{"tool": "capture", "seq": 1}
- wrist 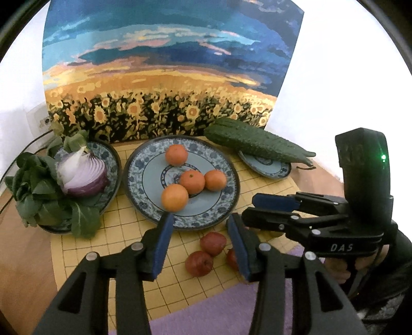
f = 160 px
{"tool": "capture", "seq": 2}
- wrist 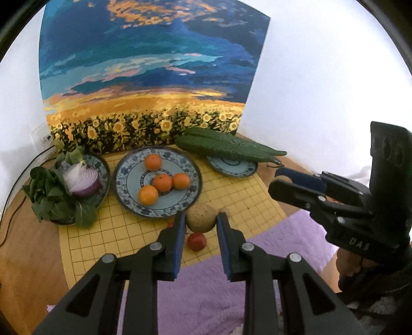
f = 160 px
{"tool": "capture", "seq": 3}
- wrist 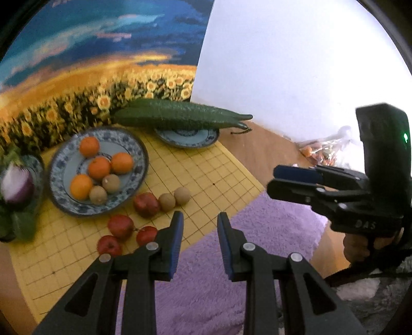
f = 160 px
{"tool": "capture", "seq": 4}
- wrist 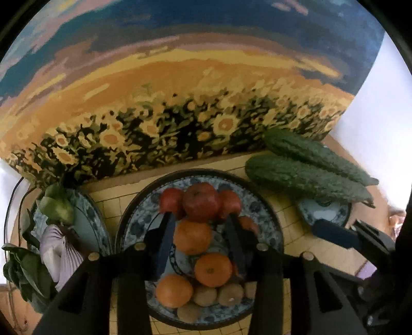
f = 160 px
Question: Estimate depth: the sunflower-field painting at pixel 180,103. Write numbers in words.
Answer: five inches

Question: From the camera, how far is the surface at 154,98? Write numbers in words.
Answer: four inches

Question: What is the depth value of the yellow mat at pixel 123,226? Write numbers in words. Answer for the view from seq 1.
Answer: seven inches

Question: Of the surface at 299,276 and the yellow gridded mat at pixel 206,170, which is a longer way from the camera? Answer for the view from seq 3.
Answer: the yellow gridded mat at pixel 206,170

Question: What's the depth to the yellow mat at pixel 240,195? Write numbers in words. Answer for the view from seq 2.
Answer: thirteen inches

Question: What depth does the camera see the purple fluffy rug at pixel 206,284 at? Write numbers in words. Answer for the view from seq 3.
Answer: six inches

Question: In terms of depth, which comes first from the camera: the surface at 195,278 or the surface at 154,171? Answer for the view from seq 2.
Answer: the surface at 195,278

